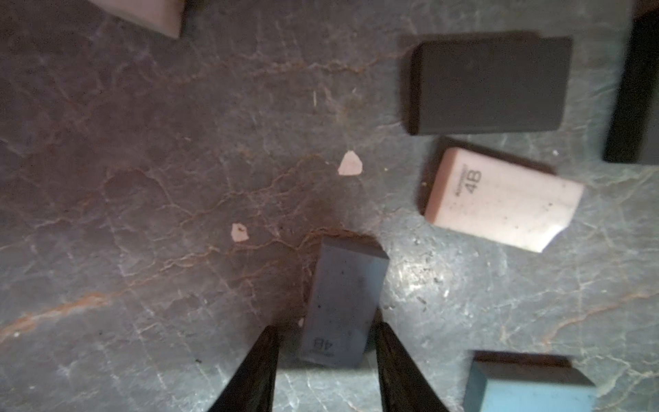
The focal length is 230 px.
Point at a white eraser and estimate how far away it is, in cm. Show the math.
Position in the image: (497, 201)
Edge pixels: (434, 183), (569, 222)
Size in the image = √((569 − 434)² + (222 − 183)²) = 141 px
Actual size ≈ 4.6 cm
Depth = focal length × actual size / size in the image = 230 × 4.6 / 141 = 7.5 cm
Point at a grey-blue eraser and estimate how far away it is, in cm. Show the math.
Position in the image: (351, 268)
Edge pixels: (309, 296), (375, 311)
Size in the image = √((375 − 309)² + (311 − 296)²) = 68 px
Actual size ≈ 2.4 cm
Depth = focal length × actual size / size in the image = 230 × 2.4 / 68 = 8.1 cm
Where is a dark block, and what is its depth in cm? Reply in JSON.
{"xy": [490, 84], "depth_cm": 6.9}
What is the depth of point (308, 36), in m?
0.076
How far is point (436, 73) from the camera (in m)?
0.069
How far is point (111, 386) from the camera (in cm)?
10.3
